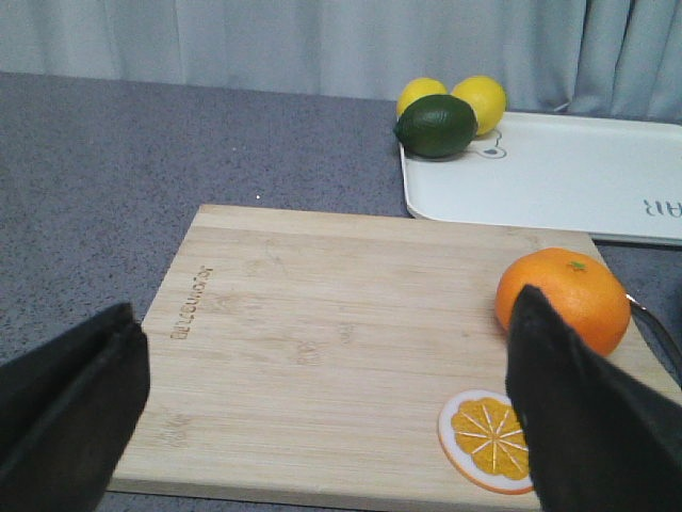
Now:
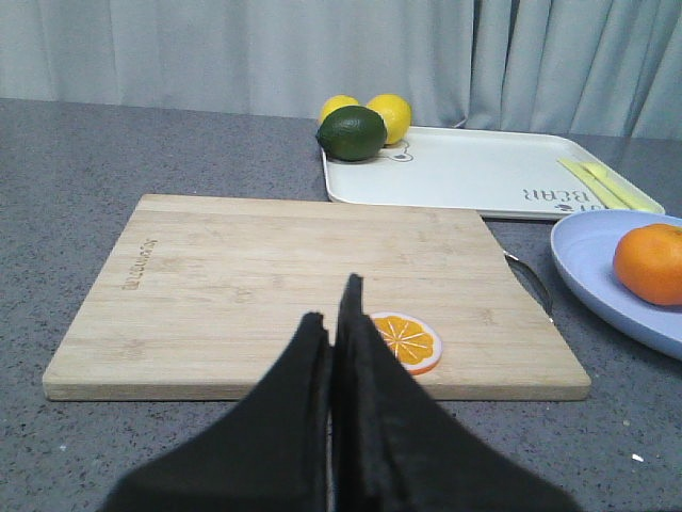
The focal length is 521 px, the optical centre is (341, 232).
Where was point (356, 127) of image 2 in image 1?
[442, 121]
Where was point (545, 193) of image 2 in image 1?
[670, 206]
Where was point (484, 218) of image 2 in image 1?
[596, 242]
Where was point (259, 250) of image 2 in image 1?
[326, 286]
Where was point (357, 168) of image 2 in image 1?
[440, 167]
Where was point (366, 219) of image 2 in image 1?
[452, 244]
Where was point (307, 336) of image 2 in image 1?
on the gripper
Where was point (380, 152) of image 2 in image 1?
[468, 146]
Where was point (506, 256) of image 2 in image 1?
[629, 303]
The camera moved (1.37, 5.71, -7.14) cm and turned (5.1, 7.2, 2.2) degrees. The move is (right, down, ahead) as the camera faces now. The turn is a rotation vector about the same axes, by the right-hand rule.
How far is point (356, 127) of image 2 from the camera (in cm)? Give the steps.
In image 1: (442, 121)
Lens distortion: small
Corrected for the turn = (442, 121) rotated by (-5.1, -7.2, -2.2) degrees = (371, 168)
Parallax in y = 168 − 127 = 41 px
Pixels from centre = 168 − 232 = -64 px
Depth = (focal length × move down − pixels from centre × move ahead) / parallax = (521 × 5.71 − (-64) × (-7.14)) / 41 = (2974.91 − 456.96) / 41 = 2517.95 / 41 = 61.4 cm
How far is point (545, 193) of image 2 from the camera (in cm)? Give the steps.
In image 1: (670, 206)
Lens distortion: small
Corrected for the turn = (670, 206) rotated by (-5.1, -7.2, -2.2) degrees = (584, 242)
Parallax in y = 242 − 193 = 49 px
Pixels from centre = 242 − 232 = 10 px
Depth = (focal length × move down − pixels from centre × move ahead) / parallax = (521 × 5.71 − 10 × (-7.14)) / 49 = (2974.91 − (-71.4)) / 49 = 3046.31 / 49 = 62.2 cm
